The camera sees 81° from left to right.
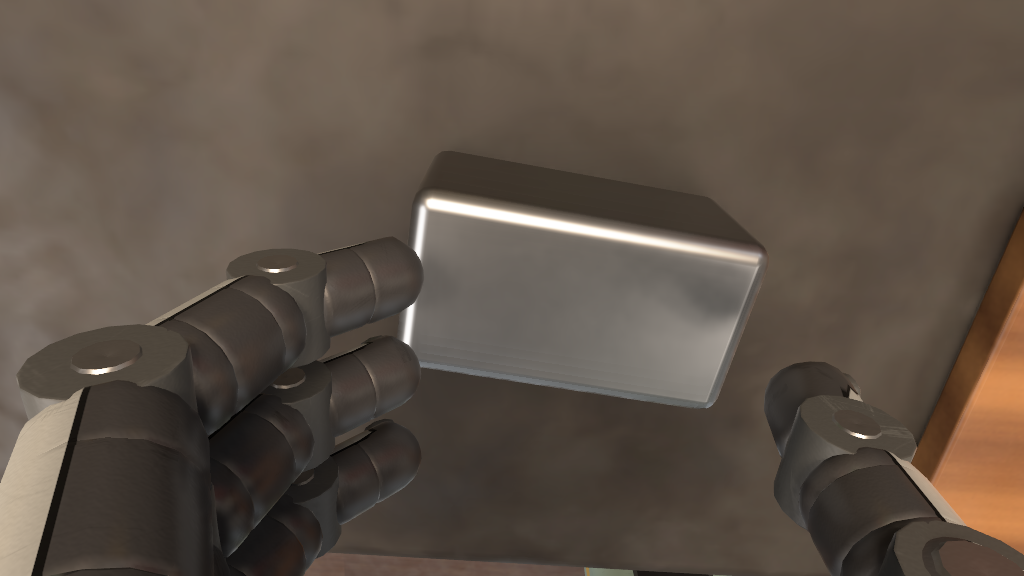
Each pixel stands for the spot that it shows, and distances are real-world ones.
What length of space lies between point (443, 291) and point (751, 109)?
108 mm

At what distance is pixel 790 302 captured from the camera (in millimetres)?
207

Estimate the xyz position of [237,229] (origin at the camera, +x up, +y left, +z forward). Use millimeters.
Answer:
(19, 90, 196)

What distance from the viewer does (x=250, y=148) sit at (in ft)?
0.608

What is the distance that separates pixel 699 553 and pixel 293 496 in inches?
7.82

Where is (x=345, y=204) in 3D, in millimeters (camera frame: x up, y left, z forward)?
(27, 53, 193)

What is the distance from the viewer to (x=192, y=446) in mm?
66

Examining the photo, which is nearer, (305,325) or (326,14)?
(305,325)

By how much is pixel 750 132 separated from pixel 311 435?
5.94 inches

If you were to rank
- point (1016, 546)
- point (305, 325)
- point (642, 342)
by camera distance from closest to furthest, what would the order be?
point (305, 325)
point (642, 342)
point (1016, 546)

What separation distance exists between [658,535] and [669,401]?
11.5cm

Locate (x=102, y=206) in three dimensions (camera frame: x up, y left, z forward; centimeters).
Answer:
(2.6, 13.1, 19.3)

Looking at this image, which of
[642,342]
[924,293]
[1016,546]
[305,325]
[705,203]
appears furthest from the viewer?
[1016,546]

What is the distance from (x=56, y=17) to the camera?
0.170 metres

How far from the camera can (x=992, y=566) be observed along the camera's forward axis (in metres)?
0.079

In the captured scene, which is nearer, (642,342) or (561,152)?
(642,342)

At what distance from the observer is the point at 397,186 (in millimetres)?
190

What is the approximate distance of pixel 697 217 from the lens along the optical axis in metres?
0.161

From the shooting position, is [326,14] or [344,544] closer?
[326,14]

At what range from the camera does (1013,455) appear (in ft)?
0.708

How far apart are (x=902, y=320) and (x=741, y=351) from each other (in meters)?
0.055

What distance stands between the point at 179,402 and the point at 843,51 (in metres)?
0.188

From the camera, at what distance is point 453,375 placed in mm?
219
